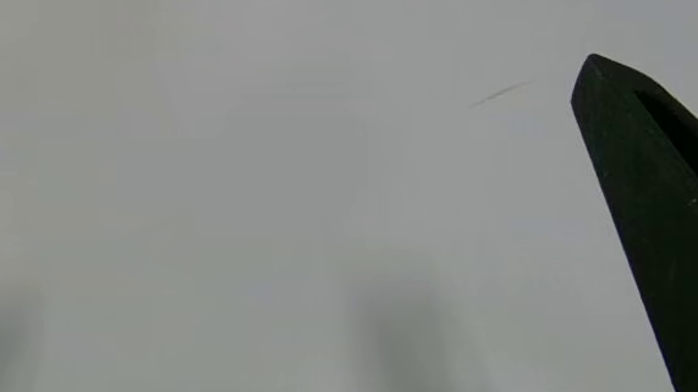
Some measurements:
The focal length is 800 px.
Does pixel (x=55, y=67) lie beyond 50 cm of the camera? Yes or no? no
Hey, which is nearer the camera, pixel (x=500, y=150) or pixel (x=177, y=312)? pixel (x=177, y=312)
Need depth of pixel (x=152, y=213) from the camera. ~23.3 cm
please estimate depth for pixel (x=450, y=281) ~22.1 cm
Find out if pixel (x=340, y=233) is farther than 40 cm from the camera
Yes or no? no
